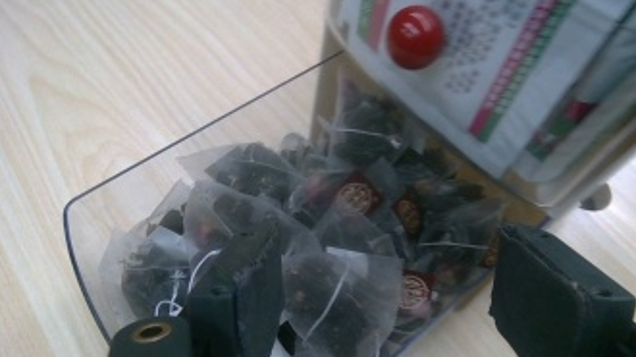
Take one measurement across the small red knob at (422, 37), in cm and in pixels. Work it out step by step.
Physical size ≈ 1.6 cm
Edge pixels: (388, 37), (444, 37)
Apparent size = 444 − 388 = 56 px
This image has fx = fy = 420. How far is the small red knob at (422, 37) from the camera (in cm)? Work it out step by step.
Distance = focal length × physical size / apparent size = 420 × 1.6 / 56 = 12.0 cm
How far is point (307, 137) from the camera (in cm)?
19.6
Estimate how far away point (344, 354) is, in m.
0.149
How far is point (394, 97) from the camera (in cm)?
15.4
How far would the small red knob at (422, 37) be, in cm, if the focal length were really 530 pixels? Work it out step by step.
Distance = focal length × physical size / apparent size = 530 × 1.6 / 56 = 15.1 cm
